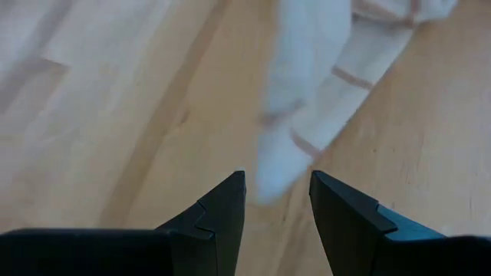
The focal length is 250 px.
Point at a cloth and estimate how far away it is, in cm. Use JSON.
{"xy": [343, 38], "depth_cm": 18.4}
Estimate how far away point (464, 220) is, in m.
0.15
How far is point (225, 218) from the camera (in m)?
0.07
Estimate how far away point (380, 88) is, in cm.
17.2
